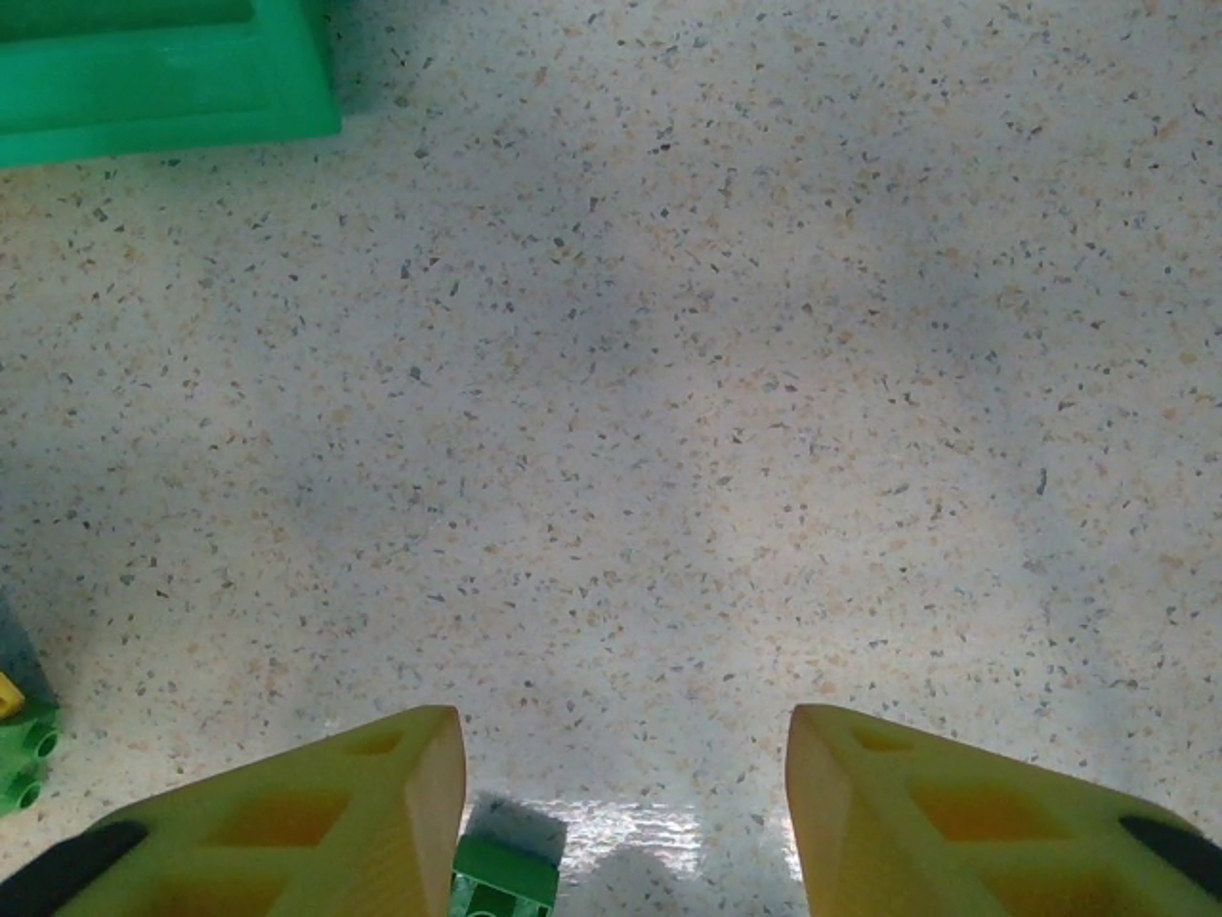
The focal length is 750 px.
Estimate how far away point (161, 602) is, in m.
0.230
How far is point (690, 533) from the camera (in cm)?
22.6
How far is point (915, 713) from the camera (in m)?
0.224
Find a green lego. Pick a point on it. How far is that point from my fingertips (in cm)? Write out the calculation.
Where the fingertips would meet: at (624, 744), depth ≈ 9.3 cm
Green lego: at (31, 730), depth ≈ 22.2 cm
Forward = object depth − fingertip depth = 22.2 − 9.3 = 12.9 cm
Right of the fingertips ≈ -17.6 cm
Down from the fingertips ≈ 4.5 cm
Total distance = √(forward² + right² + down²) = √(12.9² + (-17.6)² + 4.5²) = 22.3 cm
